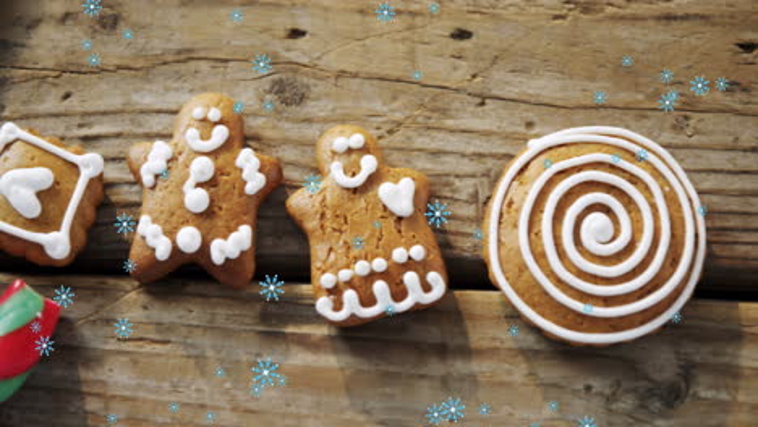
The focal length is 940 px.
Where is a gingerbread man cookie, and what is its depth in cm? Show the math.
Location: (373, 225)
Edges: (339, 126), (389, 314)
Size in pixels = √((389 − 339)² + (314 − 126)²) = 195 px
Actual size ≈ 6.4 cm
Distance from the camera = focal length × actual size / size in pixels = 940 × 6.4 / 195 = 30.9 cm
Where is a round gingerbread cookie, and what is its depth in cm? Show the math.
Location: (595, 235)
Edges: (504, 173), (689, 298)
Size in pixels = √((689 − 504)² + (298 − 173)²) = 223 px
Actual size ≈ 7.3 cm
Distance from the camera = focal length × actual size / size in pixels = 940 × 7.3 / 223 = 30.8 cm
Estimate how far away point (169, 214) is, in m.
0.312
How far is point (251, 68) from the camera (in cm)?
33.9
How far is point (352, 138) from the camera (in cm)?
31.6
